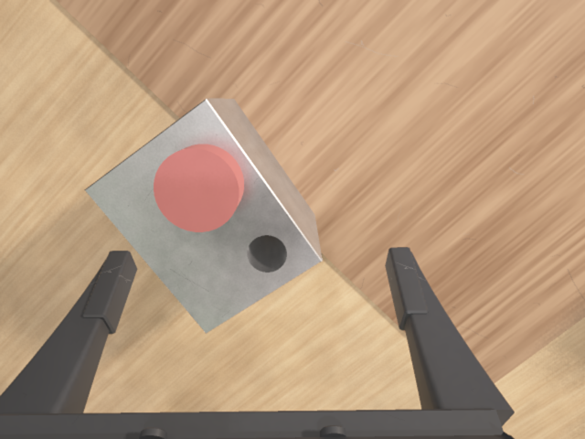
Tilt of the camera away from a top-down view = 17 deg
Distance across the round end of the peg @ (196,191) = 3 cm
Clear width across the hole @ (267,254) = 2 cm
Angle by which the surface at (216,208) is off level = 0 deg
